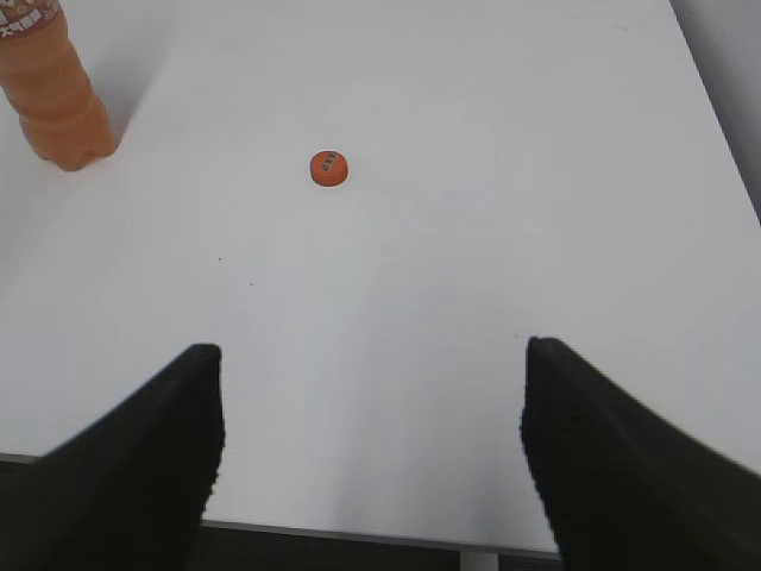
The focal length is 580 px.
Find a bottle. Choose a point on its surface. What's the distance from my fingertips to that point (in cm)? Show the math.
Where the fingertips would meet: pixel (377, 386), depth ≈ 12.1 cm
Bottle: pixel (48, 100), depth ≈ 41.4 cm
Ahead = object depth − fingertip depth = 41.4 − 12.1 = 29.3 cm
Right of the fingertips ≈ -23.5 cm
Down from the fingertips ≈ -14.0 cm
Distance = √(ahead² + right² + down²) = √(29.3² + (-23.5)² + (-14.0)²) = 40.1 cm
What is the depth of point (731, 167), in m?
0.480
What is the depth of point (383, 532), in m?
0.304
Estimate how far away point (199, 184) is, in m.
0.454
